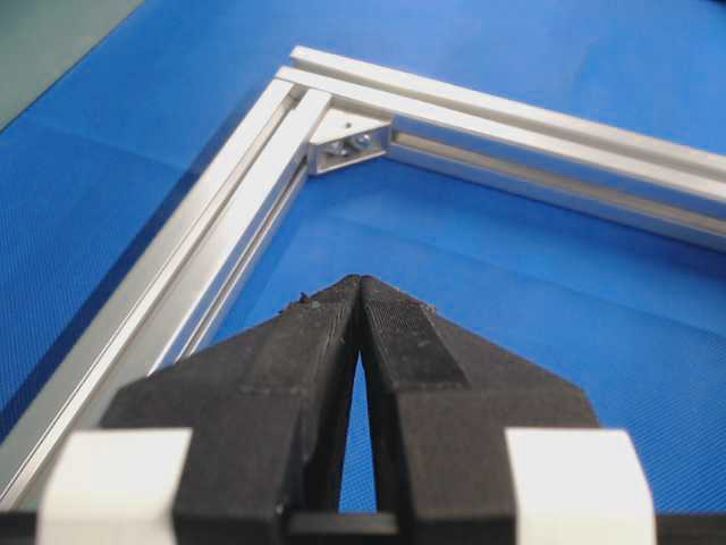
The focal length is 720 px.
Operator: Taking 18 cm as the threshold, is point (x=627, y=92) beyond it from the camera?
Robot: Yes
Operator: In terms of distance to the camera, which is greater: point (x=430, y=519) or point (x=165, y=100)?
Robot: Point (x=165, y=100)
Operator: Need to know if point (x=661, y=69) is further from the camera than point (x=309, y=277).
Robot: Yes
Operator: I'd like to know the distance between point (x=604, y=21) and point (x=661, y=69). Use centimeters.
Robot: 5.3 cm
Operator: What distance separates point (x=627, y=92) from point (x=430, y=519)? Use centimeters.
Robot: 37.2 cm
